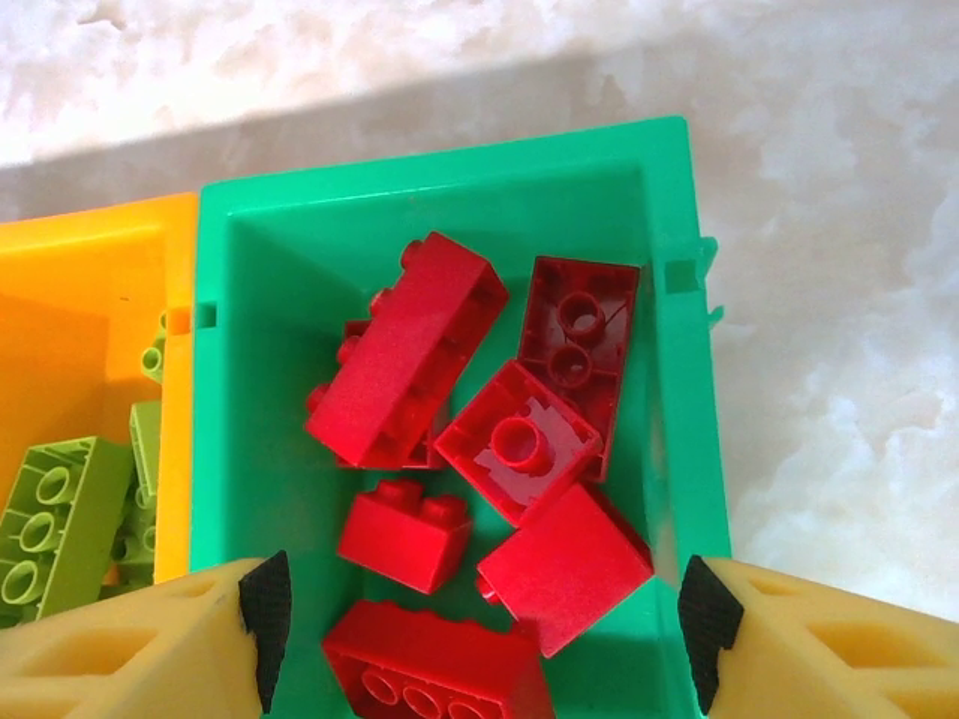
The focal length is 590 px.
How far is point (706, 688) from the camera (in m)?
0.085
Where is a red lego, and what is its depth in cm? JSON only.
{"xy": [574, 562], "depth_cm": 16.0}
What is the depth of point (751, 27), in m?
0.197
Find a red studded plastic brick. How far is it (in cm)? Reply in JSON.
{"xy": [405, 665], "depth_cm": 16.0}
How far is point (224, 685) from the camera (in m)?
0.073
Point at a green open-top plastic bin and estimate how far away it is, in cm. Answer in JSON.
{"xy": [297, 250], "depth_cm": 16.7}
